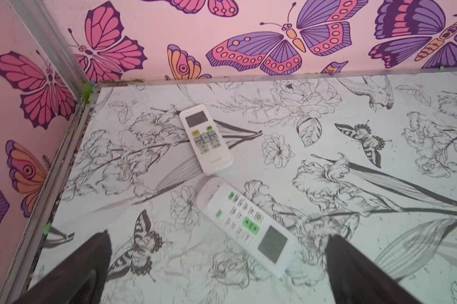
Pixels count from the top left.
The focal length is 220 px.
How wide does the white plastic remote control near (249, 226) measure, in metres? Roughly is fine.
Looks like 0.05 m.
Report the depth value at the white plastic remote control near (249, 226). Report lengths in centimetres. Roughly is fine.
31 cm, roughly.
